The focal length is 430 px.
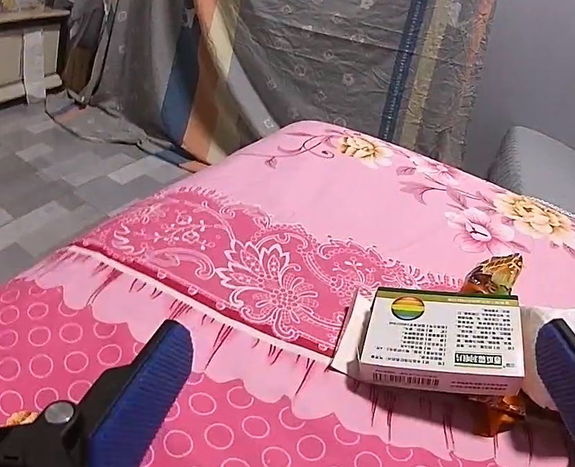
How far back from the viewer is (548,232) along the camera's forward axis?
470mm

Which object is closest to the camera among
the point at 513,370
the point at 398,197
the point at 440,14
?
the point at 513,370

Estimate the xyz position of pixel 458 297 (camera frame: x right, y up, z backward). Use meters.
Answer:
(0.109, -0.043, -0.259)

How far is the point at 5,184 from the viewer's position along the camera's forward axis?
1254 millimetres

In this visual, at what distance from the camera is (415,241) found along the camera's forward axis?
39.3cm

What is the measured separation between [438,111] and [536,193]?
50.5 centimetres

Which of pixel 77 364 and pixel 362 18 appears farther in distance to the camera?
pixel 362 18

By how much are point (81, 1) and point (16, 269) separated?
59.96 inches

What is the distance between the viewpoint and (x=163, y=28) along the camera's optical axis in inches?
63.62

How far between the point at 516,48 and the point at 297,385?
6.163 feet

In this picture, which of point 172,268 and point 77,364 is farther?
point 172,268

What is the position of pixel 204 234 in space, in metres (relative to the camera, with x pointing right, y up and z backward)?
(-0.066, -0.001, -0.336)

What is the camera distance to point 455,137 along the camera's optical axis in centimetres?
141.7

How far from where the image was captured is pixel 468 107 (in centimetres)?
136.8

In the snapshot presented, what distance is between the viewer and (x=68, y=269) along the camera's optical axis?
26.7 centimetres

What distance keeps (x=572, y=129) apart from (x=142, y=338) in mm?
1993

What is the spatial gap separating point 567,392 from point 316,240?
0.923 feet

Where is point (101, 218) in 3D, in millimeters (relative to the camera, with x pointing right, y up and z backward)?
(-591, 37, -1257)

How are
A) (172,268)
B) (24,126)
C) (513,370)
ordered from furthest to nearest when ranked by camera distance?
(24,126) → (172,268) → (513,370)

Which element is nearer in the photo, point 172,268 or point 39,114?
point 172,268

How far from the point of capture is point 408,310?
0.260 meters

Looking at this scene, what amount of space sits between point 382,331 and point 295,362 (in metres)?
0.055

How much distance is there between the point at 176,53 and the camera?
5.394 ft
